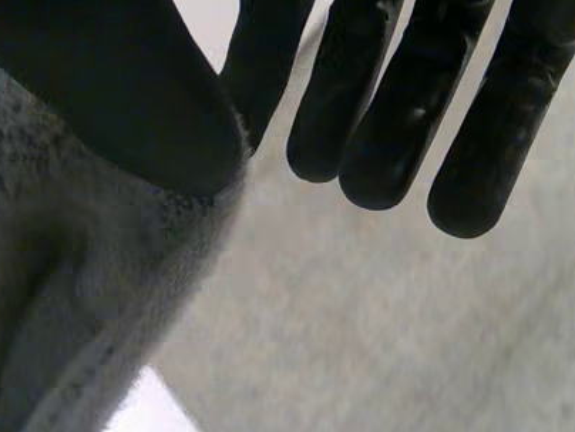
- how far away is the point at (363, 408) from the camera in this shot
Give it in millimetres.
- I'd say 720 millimetres.
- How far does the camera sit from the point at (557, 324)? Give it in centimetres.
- Roughly 64.9 centimetres from the viewpoint.
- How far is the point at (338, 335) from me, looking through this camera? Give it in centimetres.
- I'd estimate 77.7 centimetres.
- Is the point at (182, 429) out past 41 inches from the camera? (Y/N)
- N
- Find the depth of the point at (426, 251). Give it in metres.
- Maybe 0.762 metres.
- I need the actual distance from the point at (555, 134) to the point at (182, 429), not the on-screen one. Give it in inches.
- The distance is about 25.7 inches.
